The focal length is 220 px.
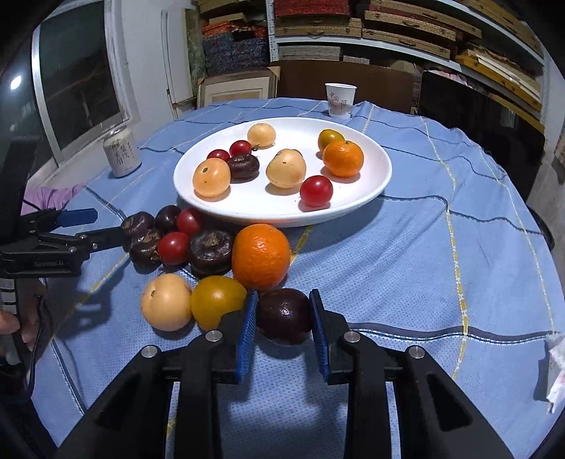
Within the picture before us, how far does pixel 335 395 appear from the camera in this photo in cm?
10.2

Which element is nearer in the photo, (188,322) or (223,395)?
(223,395)

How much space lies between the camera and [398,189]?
0.775 ft

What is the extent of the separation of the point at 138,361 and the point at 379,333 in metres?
0.137

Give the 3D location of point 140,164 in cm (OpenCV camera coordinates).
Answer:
(-28.2, -14.9, 33.9)

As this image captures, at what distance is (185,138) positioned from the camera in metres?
0.398

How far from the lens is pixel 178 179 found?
0.211 m

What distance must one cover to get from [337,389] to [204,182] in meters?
0.208

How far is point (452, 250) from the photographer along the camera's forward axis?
168 mm

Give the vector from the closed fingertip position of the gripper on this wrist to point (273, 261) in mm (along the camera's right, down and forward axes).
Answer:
(-7, -24, 4)

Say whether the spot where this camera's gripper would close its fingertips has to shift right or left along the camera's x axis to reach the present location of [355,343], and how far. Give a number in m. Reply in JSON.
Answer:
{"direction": "right", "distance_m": 0.026}

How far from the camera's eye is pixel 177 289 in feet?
0.413

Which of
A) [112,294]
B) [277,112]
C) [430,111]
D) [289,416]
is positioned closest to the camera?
[289,416]

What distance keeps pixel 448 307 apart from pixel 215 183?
0.778ft

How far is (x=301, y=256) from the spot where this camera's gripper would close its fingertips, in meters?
0.055

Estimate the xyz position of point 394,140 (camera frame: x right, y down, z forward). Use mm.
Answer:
(215, -194, 351)

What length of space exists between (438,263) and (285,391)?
16.3 cm

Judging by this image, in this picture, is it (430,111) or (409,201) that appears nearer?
(409,201)

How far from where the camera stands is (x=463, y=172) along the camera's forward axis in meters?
0.253

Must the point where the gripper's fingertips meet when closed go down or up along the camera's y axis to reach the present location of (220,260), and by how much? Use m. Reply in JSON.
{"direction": "up", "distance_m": 0.022}

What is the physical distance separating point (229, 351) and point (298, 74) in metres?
1.451

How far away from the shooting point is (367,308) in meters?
0.141

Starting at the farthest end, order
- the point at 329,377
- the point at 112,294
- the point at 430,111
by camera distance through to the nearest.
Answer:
the point at 430,111
the point at 112,294
the point at 329,377

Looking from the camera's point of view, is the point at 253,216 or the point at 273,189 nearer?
the point at 253,216

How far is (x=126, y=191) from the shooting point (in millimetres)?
278

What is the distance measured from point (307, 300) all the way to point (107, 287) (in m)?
0.191

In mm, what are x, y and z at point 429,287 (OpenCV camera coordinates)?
(117, 38, 145)
